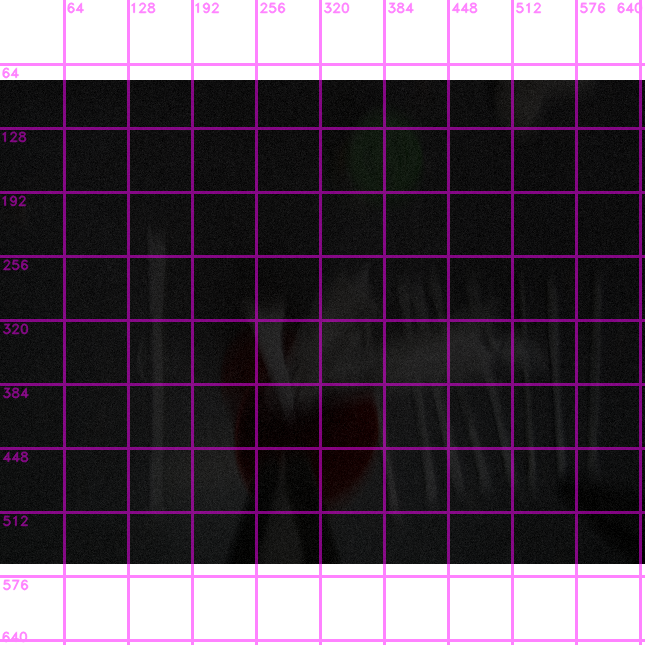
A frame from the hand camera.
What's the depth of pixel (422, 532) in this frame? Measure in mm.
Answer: 414
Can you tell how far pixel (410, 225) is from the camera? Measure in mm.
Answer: 361
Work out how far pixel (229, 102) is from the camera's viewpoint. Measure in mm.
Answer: 280
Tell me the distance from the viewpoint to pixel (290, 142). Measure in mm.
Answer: 304
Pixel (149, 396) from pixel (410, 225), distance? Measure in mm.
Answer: 292
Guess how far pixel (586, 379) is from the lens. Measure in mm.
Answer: 479
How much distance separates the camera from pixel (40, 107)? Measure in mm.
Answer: 229
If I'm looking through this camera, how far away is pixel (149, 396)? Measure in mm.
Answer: 290
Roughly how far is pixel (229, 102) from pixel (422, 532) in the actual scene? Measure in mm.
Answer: 452
